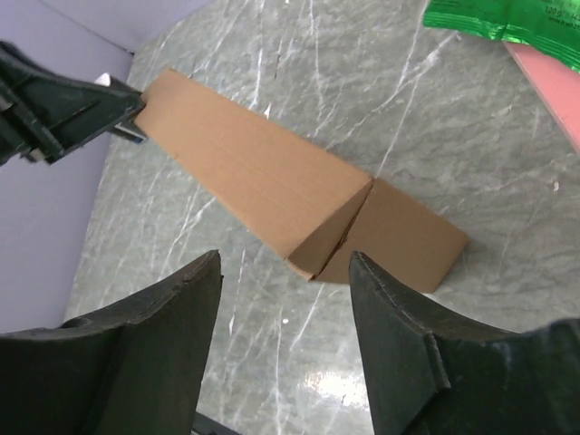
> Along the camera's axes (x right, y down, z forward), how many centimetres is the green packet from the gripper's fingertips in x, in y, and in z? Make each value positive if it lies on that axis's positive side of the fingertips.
(18.0, -15.2, 9.7)
